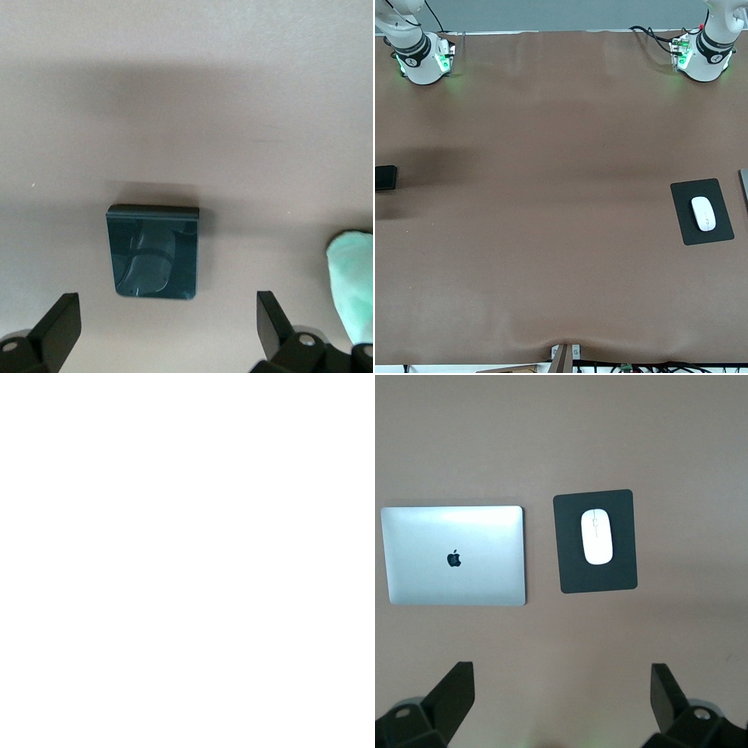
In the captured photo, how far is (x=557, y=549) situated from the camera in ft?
2.10

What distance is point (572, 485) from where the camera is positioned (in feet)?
2.04

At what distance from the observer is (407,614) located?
69.3 cm

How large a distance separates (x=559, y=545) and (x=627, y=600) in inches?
7.42

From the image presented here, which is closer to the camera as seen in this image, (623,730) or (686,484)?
(686,484)

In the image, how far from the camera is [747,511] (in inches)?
23.33

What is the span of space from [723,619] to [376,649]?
30.80 inches

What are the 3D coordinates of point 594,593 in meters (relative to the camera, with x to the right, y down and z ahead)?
(0.072, 0.068, 0.646)

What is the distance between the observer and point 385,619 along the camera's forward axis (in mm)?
699

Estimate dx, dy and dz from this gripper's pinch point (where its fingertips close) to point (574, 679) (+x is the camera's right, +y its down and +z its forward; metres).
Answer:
(0.031, 0.204, 0.512)

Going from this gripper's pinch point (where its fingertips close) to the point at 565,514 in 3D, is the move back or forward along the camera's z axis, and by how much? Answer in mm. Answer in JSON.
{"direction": "forward", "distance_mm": 466}

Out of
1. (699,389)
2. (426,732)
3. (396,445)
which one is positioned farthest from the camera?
(396,445)

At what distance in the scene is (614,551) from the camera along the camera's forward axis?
630 millimetres

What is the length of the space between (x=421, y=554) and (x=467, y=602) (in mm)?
142

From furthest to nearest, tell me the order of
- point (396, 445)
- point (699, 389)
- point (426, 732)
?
point (396, 445)
point (699, 389)
point (426, 732)

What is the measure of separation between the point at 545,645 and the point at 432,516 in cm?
36.8

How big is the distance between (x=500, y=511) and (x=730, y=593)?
516 mm

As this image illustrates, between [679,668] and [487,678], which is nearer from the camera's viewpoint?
[679,668]

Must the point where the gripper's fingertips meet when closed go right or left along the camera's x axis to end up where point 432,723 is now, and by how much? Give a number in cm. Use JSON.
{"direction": "left", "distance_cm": 4.8}

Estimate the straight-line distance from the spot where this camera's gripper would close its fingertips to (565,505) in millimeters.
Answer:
498

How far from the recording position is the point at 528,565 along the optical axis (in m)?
0.65

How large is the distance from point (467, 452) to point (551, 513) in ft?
0.70

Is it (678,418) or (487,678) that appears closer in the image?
(678,418)

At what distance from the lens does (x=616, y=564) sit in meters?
0.63

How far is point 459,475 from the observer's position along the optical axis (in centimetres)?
64.1

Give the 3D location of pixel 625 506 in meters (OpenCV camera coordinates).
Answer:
(0.133, -0.113, 0.616)

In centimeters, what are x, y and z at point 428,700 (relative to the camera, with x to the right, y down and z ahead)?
(-5.1, 5.4, 11.9)
